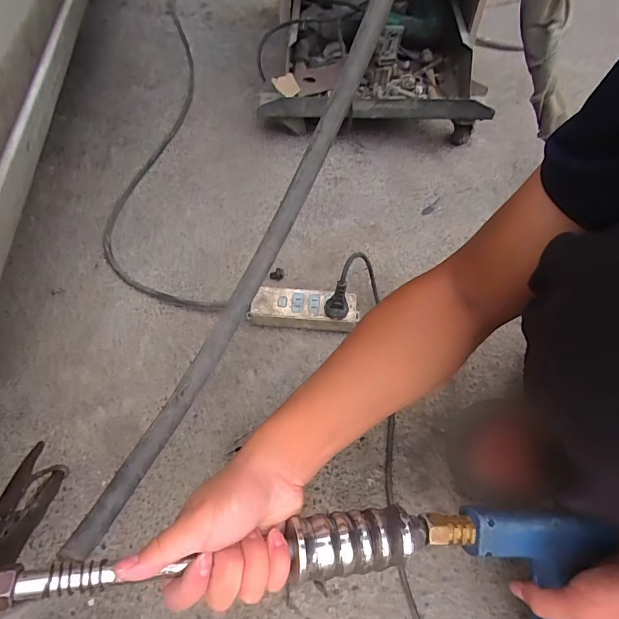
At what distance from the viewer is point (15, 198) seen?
381 millimetres

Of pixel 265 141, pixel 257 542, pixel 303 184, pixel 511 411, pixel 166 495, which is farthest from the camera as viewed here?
pixel 265 141

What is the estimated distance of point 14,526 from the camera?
33.6cm

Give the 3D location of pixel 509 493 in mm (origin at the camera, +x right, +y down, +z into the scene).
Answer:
(249, 229, 495)

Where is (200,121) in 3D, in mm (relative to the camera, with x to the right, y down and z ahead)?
(-231, -399, 847)

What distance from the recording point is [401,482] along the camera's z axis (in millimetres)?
495

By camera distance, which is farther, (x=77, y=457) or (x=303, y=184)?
(x=77, y=457)

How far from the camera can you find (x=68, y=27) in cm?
53.9

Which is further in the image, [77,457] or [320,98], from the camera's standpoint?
[320,98]

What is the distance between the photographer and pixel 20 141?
38.5 centimetres

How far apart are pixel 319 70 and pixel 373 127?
0.152 meters

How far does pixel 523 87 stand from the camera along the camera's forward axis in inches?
37.78

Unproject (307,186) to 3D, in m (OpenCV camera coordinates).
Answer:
(-0.002, -0.128, 0.415)

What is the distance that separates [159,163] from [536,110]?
2.211 feet

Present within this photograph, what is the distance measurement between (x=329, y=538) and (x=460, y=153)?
76.0 cm

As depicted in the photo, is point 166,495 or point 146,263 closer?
point 166,495

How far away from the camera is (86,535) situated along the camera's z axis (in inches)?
12.86

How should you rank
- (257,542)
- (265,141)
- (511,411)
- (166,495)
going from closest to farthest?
(257,542)
(166,495)
(511,411)
(265,141)

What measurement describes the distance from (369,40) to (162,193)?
494 mm

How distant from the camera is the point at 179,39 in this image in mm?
1079

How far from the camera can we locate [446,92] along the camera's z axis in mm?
733

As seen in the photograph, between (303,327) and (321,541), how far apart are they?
1.057 ft

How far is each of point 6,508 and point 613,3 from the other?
1.995 metres
